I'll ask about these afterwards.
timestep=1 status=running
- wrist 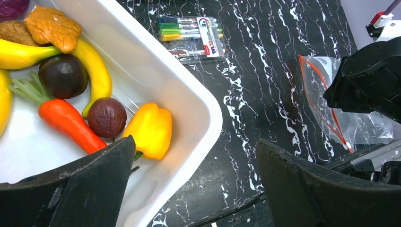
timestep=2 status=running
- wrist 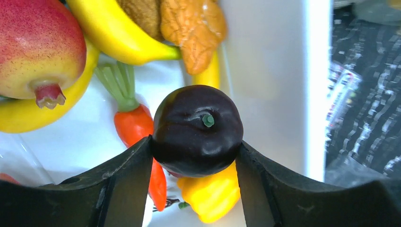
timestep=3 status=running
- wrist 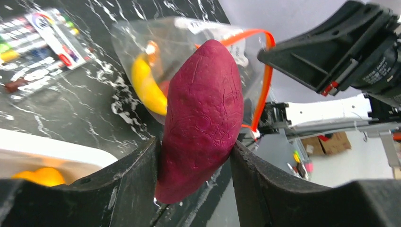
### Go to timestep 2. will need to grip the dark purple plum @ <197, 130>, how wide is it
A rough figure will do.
6 centimetres

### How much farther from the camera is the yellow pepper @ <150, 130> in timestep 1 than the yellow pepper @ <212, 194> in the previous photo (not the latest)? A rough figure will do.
6 centimetres

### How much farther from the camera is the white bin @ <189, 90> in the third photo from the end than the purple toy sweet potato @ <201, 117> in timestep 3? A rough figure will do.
14 centimetres

